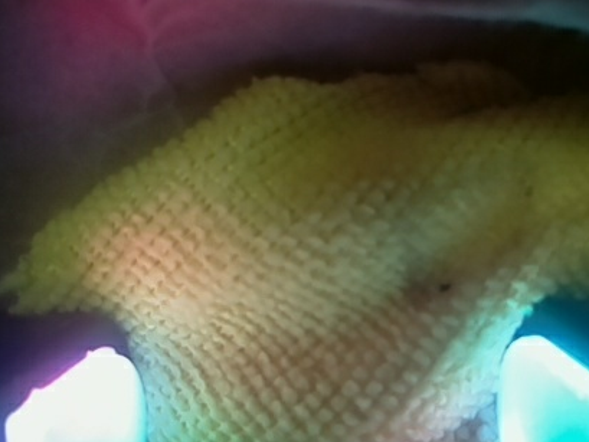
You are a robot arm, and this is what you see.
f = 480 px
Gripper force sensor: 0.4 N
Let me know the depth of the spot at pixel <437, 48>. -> 3.1 inches
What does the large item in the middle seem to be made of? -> Textured woven or knitted fabric
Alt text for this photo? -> A crumpled, textured yellowish cloth between two brightly lit gripper fingertips.
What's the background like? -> The background is a dark, blurry, purplish surface with a reddish glow at the top left.
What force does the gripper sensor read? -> The gripper force sensor reads 0.4 N.
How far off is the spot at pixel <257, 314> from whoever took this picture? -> 3.0 inches
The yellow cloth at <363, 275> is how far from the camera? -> 3.0 inches
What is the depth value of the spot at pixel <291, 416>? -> 3.0 inches
